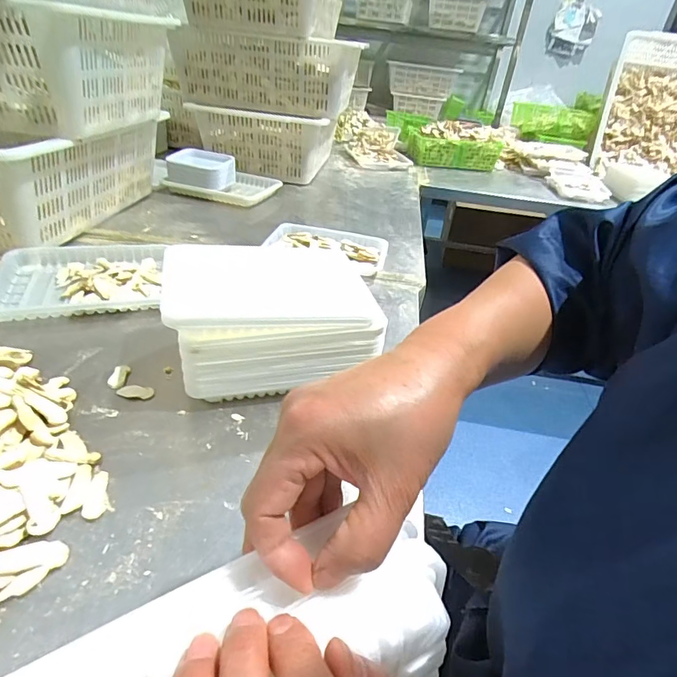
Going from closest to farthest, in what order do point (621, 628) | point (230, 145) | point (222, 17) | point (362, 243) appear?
point (621, 628), point (362, 243), point (222, 17), point (230, 145)

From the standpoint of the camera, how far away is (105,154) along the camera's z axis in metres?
0.904

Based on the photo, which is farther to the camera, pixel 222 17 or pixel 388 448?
pixel 222 17

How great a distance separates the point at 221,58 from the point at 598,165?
1.605m

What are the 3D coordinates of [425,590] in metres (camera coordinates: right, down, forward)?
(0.044, 0.127, 0.224)

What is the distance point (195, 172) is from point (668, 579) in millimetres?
1217

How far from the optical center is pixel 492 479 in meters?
1.439

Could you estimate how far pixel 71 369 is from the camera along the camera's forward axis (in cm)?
56.2

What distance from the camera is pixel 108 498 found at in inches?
16.33

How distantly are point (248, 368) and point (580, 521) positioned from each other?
372 millimetres

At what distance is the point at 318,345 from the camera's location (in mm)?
502

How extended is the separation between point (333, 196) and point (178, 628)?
1217 mm

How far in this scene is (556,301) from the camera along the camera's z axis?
0.287 meters

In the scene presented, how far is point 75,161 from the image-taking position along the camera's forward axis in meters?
0.819

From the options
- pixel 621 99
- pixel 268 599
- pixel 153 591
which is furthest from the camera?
pixel 621 99

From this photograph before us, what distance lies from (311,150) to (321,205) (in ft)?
0.763

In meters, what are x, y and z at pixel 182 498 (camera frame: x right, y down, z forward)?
(-0.148, 0.152, 0.422)

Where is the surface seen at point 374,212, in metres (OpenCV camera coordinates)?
(0.097, -0.342, 1.203)

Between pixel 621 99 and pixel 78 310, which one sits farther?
pixel 621 99

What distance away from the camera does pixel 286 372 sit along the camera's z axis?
511mm

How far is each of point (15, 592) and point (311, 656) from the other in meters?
0.303

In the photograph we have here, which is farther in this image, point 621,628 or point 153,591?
point 153,591

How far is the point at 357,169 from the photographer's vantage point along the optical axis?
5.245ft
